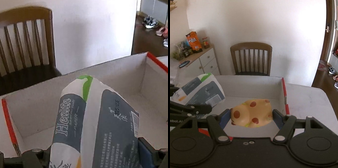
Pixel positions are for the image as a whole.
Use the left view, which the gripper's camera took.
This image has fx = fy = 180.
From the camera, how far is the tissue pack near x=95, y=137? 12.5 centimeters
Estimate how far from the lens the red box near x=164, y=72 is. 31.1 centimeters
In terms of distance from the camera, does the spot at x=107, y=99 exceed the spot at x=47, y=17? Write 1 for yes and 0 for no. 0
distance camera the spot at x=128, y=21 120.7 centimeters
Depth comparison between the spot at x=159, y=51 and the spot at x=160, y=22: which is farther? The spot at x=160, y=22
